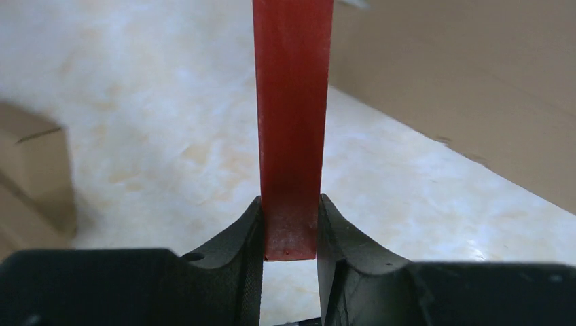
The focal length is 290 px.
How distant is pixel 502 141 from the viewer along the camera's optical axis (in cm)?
21.9

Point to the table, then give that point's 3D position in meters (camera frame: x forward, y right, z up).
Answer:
[136,102], at (0.307, -0.165, 0.064)

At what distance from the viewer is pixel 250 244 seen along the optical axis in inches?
3.36

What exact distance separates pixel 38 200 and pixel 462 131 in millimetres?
463

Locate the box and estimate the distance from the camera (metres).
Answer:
(292,102), 0.102 metres

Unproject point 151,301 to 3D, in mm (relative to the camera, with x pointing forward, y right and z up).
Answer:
(32, -16, -15)

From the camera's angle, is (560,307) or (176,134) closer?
(560,307)

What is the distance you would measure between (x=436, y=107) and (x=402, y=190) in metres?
0.077

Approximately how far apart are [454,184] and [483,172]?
23mm

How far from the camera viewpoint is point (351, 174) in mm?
268

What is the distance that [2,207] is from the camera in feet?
1.067

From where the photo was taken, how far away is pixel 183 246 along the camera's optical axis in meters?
0.377

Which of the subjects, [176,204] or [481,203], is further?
[176,204]

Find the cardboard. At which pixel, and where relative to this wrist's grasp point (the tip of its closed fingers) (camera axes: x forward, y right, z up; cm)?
(475,88), offset (6.1, 13.2, 7.3)

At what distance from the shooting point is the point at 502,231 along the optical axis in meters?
0.248

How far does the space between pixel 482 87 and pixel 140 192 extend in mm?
369

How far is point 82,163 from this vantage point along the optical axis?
0.370m

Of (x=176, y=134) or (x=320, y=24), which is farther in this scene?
(x=176, y=134)

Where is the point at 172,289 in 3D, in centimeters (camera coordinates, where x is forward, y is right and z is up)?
(3.8, -1.5, -1.6)

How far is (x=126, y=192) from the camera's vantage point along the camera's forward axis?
1.207 feet
